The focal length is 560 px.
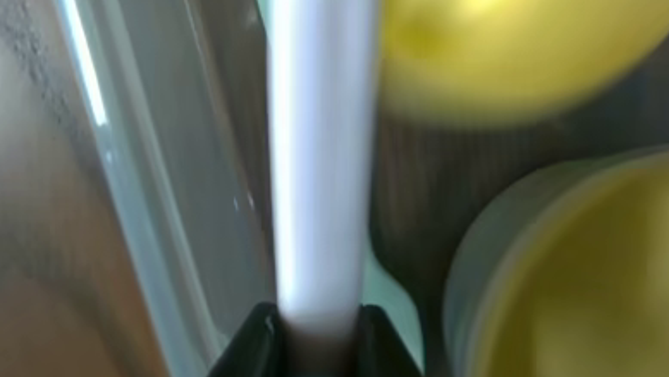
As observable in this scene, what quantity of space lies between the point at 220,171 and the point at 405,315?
0.079m

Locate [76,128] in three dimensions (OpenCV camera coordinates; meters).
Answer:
(-0.081, -0.019, 0.172)

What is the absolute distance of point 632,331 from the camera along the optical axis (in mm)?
170

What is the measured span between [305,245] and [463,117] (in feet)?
0.406

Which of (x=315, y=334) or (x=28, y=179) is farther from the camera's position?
(x=28, y=179)

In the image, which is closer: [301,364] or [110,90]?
[301,364]

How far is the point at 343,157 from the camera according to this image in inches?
3.08

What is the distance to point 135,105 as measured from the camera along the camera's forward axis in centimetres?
17.3

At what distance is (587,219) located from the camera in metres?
0.168

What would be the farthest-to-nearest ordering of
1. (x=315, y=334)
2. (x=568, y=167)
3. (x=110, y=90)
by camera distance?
(x=568, y=167) > (x=110, y=90) > (x=315, y=334)

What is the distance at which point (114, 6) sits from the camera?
0.166 meters

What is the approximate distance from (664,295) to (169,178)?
0.497 feet

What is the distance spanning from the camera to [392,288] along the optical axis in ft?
0.639

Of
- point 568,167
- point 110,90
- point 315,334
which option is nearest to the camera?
point 315,334

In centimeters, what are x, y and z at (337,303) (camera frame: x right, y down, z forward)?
(0.0, 1.6, 8.2)

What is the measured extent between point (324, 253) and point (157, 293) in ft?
0.403

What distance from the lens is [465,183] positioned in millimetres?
194

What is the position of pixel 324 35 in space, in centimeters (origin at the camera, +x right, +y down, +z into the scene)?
(-0.1, -2.1, 7.4)

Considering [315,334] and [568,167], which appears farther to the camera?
[568,167]

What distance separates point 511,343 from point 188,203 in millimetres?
109

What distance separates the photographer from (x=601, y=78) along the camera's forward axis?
194mm

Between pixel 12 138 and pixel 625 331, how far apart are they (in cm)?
19.5

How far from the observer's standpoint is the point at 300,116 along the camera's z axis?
77mm
